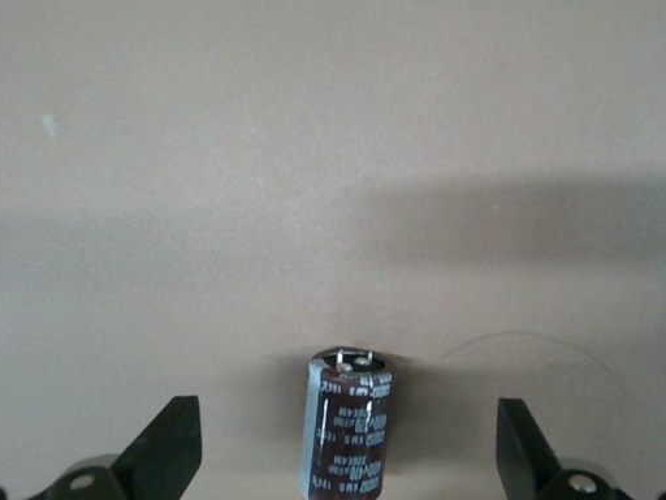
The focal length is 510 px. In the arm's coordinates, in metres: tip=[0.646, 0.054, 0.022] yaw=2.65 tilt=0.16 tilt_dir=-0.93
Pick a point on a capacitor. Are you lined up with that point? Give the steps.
Capacitor: at (346, 438)
Where the gripper would land: (348, 425)
Gap right in the picture ≈ 0.000 m
Gap up in the picture ≈ -0.002 m
Picture right, in the arm's axes = (cos(yaw), sin(yaw)) = (cos(2.65), sin(2.65)) = (-0.882, 0.472)
Picture up, in the arm's axes = (-sin(yaw), cos(yaw)) = (-0.472, -0.882)
Move = gap right * picture right + gap up * picture up = 0.000 * (-0.882, 0.472) + (-0.002) * (-0.472, -0.882) = (0.001, 0.002) m
Target = tip + move = (0.646, 0.054) + (0.001, 0.002) = (0.647, 0.056) m
Distance to move = sqrt(0.001^2 + 0.002^2) = 0.002 m
Lined up (within 0.02 m)? 0.002 < 0.02, so yes
